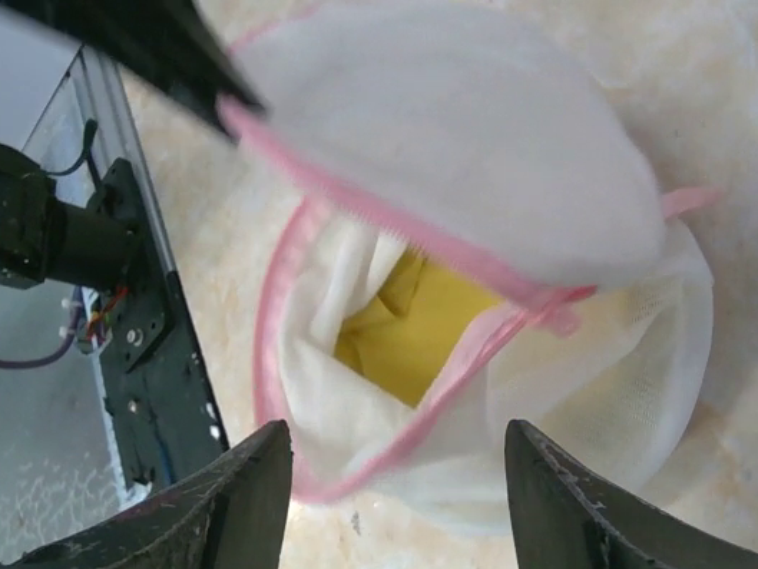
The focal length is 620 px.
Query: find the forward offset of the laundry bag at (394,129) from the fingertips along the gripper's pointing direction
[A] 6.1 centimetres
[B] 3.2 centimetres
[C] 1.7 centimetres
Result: A
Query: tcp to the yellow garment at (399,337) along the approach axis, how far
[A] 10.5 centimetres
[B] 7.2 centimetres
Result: A
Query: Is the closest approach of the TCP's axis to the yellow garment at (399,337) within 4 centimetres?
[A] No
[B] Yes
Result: A
